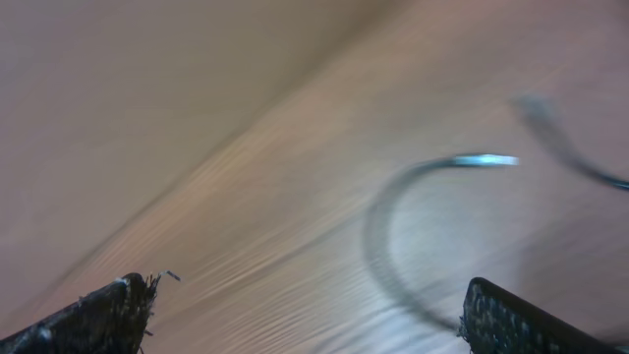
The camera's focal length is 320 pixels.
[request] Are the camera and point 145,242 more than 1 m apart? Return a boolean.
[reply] False
